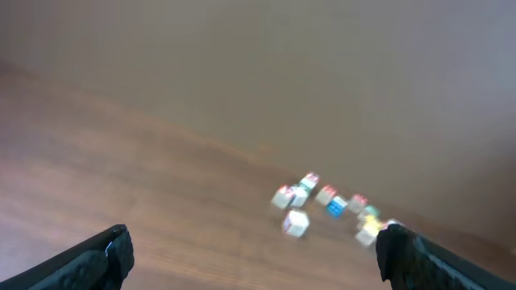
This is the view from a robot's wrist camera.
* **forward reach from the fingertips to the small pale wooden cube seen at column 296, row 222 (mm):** 268
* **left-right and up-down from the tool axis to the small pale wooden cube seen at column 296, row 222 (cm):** right: 6.3, down: 23.8
